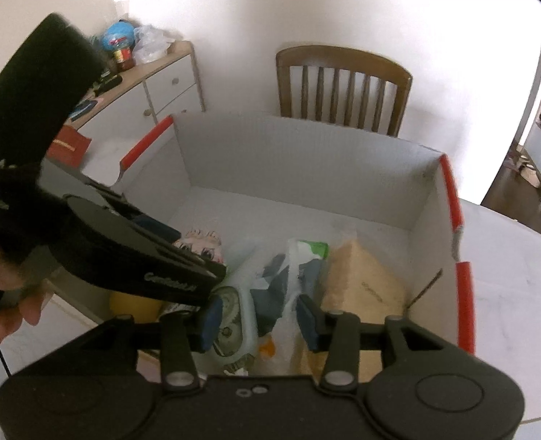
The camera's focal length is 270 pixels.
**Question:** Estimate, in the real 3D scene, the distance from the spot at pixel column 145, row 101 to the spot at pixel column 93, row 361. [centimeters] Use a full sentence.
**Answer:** The distance from the spot at pixel column 145, row 101 to the spot at pixel column 93, row 361 is 84.7 centimetres.

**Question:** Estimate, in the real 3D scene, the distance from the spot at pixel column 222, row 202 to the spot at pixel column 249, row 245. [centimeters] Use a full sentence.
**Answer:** The distance from the spot at pixel column 222, row 202 to the spot at pixel column 249, row 245 is 7.2 centimetres.

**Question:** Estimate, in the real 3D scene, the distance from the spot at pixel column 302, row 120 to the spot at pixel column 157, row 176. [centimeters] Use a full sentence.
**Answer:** The distance from the spot at pixel column 302, row 120 to the spot at pixel column 157, row 176 is 15.6 centimetres.

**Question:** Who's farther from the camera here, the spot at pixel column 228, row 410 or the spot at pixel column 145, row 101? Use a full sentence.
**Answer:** Of the spot at pixel column 228, row 410 and the spot at pixel column 145, row 101, the more remote from the camera is the spot at pixel column 145, row 101.

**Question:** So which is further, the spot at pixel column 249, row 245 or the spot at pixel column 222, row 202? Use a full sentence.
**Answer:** Between the spot at pixel column 222, row 202 and the spot at pixel column 249, row 245, the one that lies farther from the camera is the spot at pixel column 222, row 202.

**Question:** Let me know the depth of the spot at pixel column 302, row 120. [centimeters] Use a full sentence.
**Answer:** The spot at pixel column 302, row 120 has a depth from the camera of 22.8 centimetres.

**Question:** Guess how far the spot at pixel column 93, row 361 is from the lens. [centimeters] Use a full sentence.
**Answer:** From the lens, the spot at pixel column 93, row 361 is about 5.2 centimetres away.

